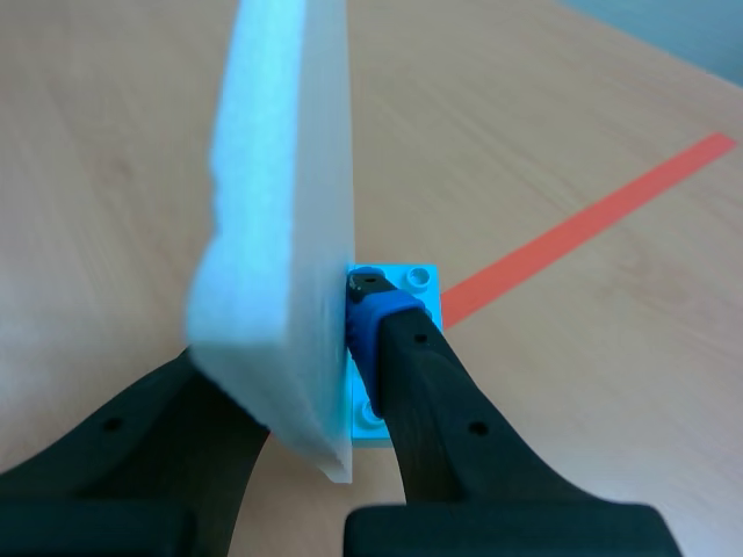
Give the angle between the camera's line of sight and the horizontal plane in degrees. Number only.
52
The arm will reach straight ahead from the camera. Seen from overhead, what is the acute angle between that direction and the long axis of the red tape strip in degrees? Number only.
54
